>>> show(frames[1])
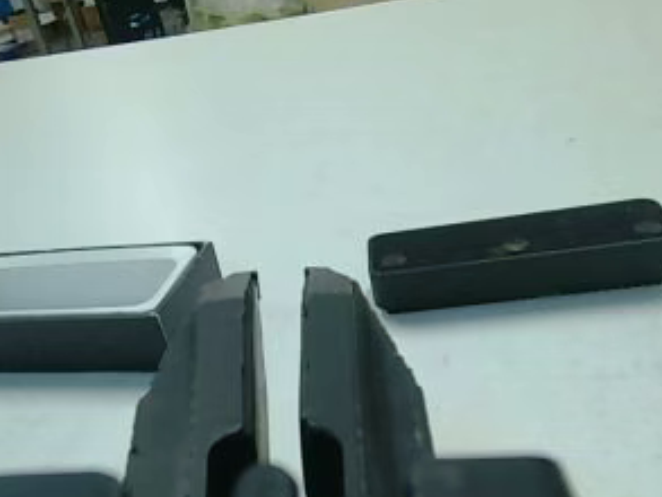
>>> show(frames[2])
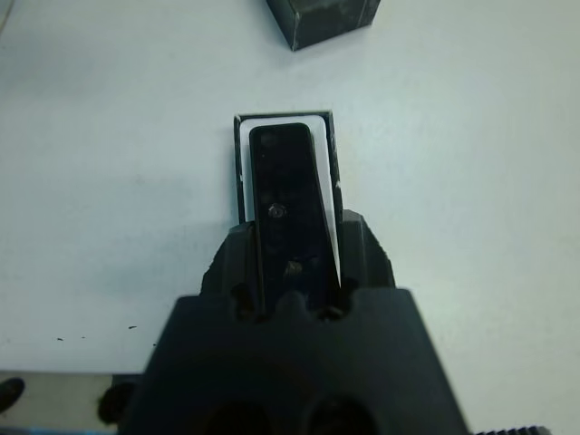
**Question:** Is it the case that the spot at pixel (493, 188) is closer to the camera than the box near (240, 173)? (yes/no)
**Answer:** No

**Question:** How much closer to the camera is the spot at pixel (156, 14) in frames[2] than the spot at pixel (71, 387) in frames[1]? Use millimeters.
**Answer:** 47mm

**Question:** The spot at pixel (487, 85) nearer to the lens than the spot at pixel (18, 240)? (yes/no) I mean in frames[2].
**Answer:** No

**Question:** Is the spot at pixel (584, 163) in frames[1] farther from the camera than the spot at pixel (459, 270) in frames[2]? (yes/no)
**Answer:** Yes

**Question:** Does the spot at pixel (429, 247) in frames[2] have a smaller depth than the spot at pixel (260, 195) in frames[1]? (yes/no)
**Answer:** Yes

